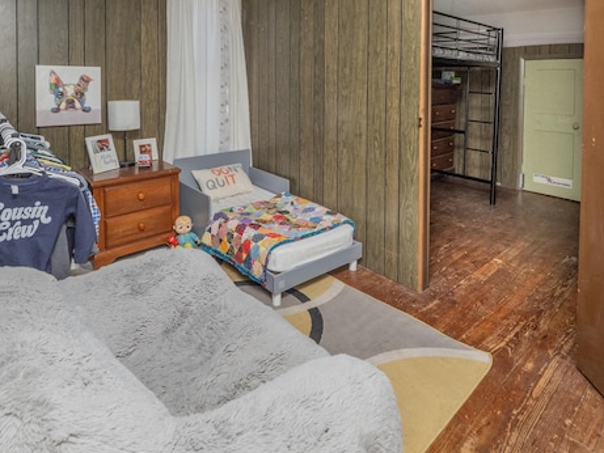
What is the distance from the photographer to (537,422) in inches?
78.2

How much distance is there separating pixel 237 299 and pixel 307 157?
248 cm

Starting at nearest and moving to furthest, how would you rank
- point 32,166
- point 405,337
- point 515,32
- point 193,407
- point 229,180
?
1. point 193,407
2. point 32,166
3. point 405,337
4. point 229,180
5. point 515,32

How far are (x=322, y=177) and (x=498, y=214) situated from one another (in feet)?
7.43

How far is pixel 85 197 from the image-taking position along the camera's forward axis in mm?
2183

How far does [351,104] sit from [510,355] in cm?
198

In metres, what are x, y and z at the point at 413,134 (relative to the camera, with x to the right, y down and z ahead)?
(0.73, -0.61, 3.05)

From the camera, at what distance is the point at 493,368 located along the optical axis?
2.34m

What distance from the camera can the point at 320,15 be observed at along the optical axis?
352 centimetres

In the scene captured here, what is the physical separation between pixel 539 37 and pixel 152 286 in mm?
5633

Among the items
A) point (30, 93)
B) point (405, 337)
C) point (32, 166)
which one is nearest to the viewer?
point (32, 166)

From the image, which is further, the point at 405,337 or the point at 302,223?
the point at 302,223

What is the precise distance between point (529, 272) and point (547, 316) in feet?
2.26

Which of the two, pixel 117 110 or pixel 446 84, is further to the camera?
pixel 446 84

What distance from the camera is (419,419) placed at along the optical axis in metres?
1.98

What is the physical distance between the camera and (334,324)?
2.74 meters

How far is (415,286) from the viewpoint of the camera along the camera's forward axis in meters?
3.23

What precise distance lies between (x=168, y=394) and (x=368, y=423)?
66 centimetres

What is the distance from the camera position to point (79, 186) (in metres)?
2.15

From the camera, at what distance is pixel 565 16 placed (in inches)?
201

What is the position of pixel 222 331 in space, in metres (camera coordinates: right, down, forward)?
(-0.26, 0.34, 1.52)

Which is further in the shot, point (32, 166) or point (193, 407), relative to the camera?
point (32, 166)

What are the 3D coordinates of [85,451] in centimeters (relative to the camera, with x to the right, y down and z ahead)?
(-33, 34, 72)
